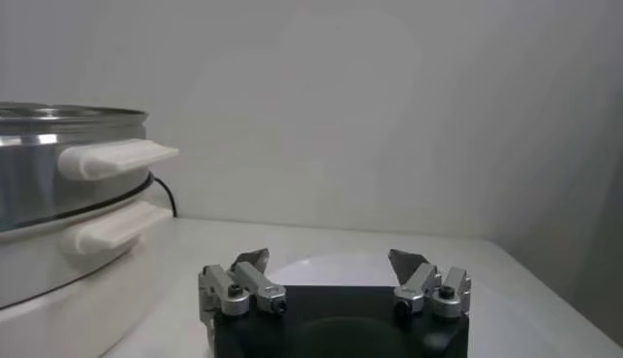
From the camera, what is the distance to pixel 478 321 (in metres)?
0.37

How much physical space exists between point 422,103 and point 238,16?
36.4cm

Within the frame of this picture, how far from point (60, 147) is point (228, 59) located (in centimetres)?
40.0

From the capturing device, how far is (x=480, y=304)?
0.40 meters

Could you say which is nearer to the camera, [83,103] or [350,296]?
[350,296]

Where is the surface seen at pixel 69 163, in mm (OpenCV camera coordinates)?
(-177, -12, 227)

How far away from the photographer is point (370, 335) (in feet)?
0.42

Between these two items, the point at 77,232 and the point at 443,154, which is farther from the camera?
the point at 443,154

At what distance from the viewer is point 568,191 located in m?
0.60

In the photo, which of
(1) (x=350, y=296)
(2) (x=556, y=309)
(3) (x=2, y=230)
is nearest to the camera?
(1) (x=350, y=296)

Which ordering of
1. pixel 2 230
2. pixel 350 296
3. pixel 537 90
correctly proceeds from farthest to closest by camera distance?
pixel 537 90
pixel 2 230
pixel 350 296

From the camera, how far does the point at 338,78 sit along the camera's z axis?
57.2cm

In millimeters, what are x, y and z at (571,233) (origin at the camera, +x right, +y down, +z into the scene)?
(501, 104, 616)

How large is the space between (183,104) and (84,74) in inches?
7.81

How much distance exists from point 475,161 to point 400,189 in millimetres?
146

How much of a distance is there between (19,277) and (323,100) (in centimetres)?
47.4

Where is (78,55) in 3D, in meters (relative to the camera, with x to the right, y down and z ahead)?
(-0.444, -0.233, 0.592)

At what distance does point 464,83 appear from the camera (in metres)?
0.56

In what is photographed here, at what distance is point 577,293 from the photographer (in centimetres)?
64.4

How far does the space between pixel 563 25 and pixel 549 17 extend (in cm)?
2.7

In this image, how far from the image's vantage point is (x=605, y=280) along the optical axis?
635 millimetres

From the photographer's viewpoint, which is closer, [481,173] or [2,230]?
[2,230]

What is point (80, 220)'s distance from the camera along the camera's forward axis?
0.24 meters
